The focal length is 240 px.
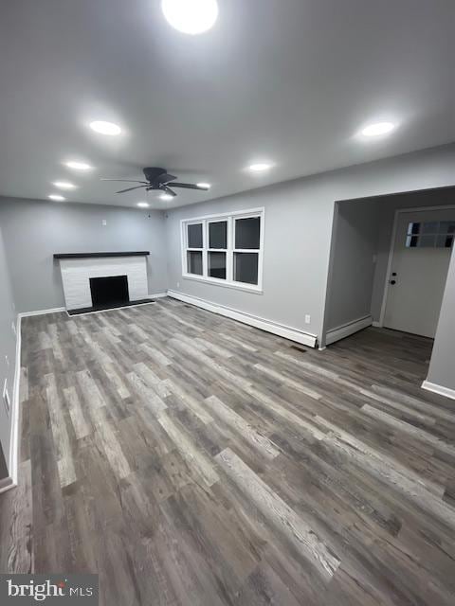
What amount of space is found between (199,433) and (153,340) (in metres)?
2.16

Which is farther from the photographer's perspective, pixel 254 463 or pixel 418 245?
pixel 418 245

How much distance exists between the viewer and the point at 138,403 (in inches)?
92.0

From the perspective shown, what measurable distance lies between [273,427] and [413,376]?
1980 millimetres

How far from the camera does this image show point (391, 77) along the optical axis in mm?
1308

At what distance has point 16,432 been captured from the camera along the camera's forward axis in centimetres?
193

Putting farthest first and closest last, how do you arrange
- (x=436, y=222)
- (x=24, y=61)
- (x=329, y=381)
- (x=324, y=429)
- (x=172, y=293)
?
(x=172, y=293) → (x=436, y=222) → (x=329, y=381) → (x=324, y=429) → (x=24, y=61)

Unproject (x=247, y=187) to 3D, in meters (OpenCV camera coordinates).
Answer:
(0.33, -1.90, 3.94)

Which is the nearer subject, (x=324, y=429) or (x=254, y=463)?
(x=254, y=463)

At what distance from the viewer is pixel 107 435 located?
1.96 metres

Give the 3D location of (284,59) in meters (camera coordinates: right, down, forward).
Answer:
(0.28, -1.20, 1.19)

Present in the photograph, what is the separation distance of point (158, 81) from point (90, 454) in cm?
249

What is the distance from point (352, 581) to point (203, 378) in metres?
1.91

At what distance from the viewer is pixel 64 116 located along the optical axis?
1744 mm

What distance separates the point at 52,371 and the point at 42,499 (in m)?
1.79

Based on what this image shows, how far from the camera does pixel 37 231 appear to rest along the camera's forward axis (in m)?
5.00

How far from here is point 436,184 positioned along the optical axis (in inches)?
89.5

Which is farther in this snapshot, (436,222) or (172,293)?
(172,293)

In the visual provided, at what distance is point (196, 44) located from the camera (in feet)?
3.58

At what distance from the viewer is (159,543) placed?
1251 millimetres

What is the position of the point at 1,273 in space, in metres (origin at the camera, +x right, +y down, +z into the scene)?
(-2.95, -0.39, 3.14)

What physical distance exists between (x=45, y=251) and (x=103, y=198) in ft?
5.85

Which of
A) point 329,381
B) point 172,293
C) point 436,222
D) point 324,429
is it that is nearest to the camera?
point 324,429
